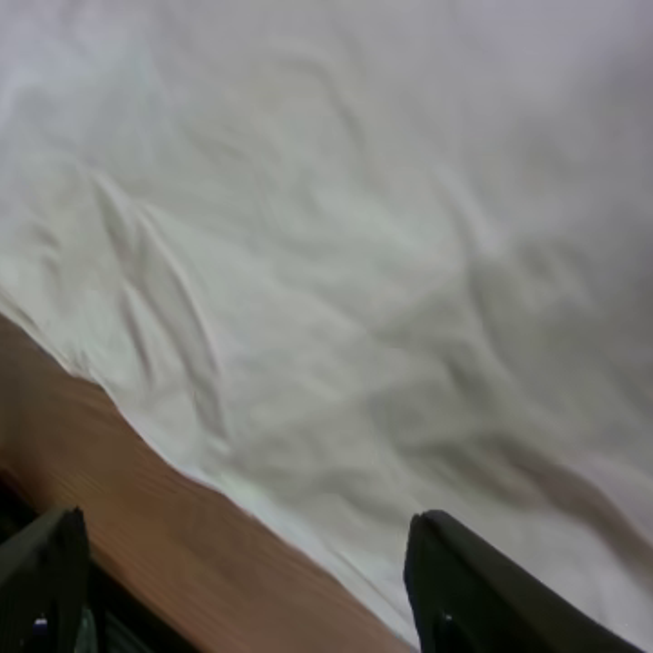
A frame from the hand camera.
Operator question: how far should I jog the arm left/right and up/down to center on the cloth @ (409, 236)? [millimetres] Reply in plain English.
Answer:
Before approaching the cloth @ (409, 236), the arm must first move 52 mm right and 18 mm up.
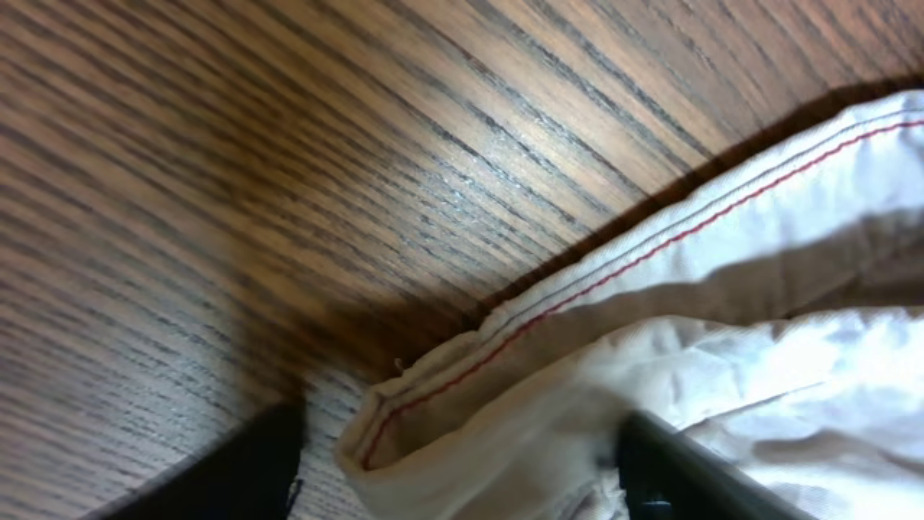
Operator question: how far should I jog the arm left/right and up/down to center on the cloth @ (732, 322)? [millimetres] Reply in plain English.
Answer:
Before approaching the cloth @ (732, 322), the arm must first move 58 mm right and 17 mm up.
